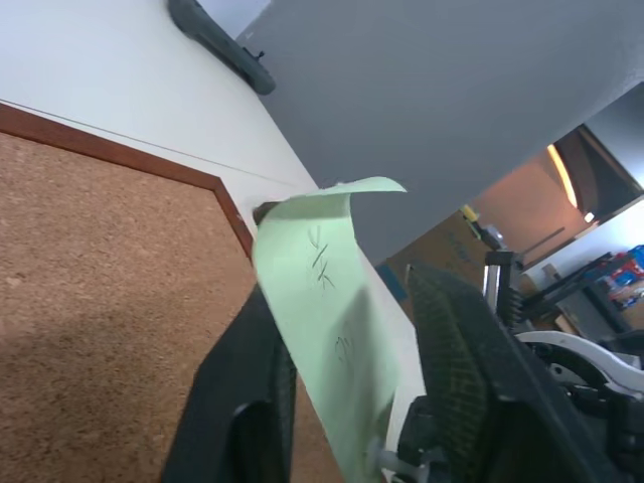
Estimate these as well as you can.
the point at (361, 451) camera distance ... 10.1 cm.
camera-to-green note at (332, 303) distance ... 9.2 cm.
Distance (the point at (341, 368), the green note at (332, 303)) ... 1.5 cm.
depth of the point at (249, 72) ... 70.9 cm.
